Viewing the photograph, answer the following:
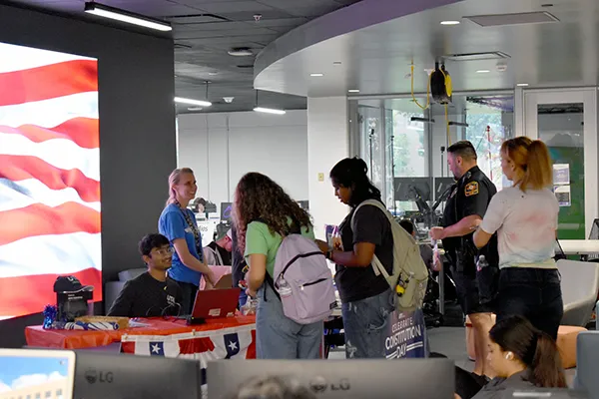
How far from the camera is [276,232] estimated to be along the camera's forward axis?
4.13m

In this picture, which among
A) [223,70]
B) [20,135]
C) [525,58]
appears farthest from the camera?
[223,70]

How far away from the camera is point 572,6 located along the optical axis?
277 inches

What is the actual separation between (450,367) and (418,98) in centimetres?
1304

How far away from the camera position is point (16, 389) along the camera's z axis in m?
2.00

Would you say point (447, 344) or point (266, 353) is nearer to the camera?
point (266, 353)

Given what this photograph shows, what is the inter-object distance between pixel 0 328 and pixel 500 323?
4923 millimetres

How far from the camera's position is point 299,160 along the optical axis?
847 inches

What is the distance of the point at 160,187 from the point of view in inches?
362

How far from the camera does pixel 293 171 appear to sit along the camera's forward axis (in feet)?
70.8

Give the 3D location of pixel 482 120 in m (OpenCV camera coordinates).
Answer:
(3.11, -1.35, 14.85)

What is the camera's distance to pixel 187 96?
693 inches

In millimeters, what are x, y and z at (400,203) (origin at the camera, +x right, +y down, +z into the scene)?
(1736, 77, 15008)

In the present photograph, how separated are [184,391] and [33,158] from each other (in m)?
6.00

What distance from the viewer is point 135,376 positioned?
204 cm

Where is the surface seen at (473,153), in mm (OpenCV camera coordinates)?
(1209, -322, 6078)

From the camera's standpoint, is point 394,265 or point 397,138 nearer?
point 394,265

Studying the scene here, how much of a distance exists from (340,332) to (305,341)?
99.8 inches

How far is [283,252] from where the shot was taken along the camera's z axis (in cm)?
411

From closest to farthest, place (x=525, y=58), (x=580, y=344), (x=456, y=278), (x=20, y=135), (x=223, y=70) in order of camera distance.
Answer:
(x=580, y=344), (x=456, y=278), (x=20, y=135), (x=525, y=58), (x=223, y=70)

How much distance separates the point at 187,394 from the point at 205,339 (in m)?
2.73

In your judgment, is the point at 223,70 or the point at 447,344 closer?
the point at 447,344

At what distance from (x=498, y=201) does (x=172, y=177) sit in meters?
2.42
